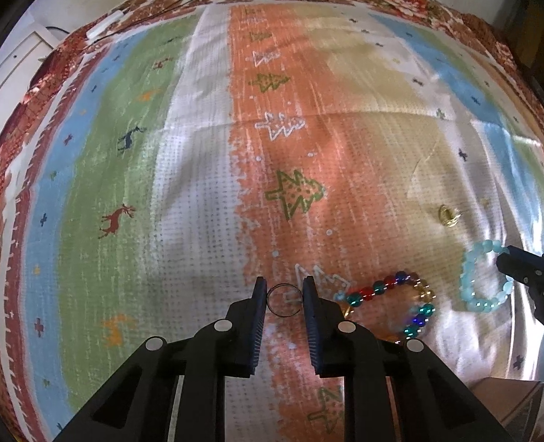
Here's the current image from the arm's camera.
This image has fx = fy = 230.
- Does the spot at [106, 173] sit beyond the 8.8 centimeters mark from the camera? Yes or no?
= Yes
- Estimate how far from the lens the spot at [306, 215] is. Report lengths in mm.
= 147
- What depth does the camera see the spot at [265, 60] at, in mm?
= 218
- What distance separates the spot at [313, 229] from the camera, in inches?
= 5.7
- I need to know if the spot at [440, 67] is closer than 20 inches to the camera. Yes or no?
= Yes
